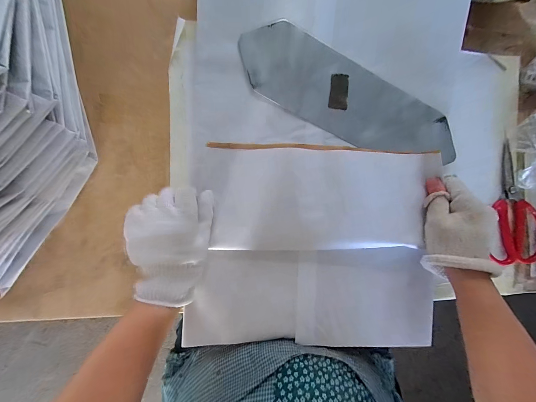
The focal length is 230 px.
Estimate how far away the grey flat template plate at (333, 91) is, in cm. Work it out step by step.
Edge pixels: (239, 37), (451, 163)
Actual span ~ 33.4 cm
Apparent span = sqrt((451 - 239)**2 + (163 - 37)**2) = 247 px
Distance = focal length * actual span / apparent span = 230 * 33.4 / 247 = 31.1 cm
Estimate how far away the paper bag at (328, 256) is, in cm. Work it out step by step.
Edge pixels: (183, 310), (432, 310)
Actual span ~ 33.9 cm
Apparent span = 432 - 183 = 249 px
Distance = focal length * actual span / apparent span = 230 * 33.9 / 249 = 31.3 cm
